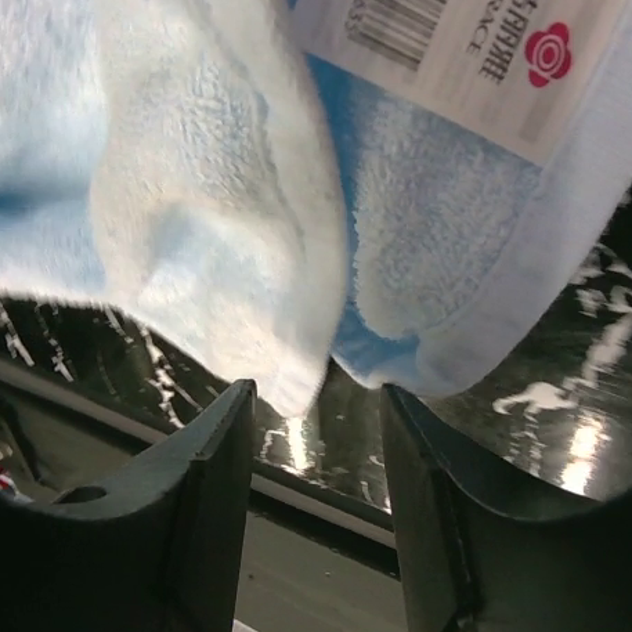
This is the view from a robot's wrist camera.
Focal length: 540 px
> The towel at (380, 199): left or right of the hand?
The towel at (380, 199)? right.
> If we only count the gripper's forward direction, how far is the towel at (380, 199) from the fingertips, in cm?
Looks like 1.9 centimeters.
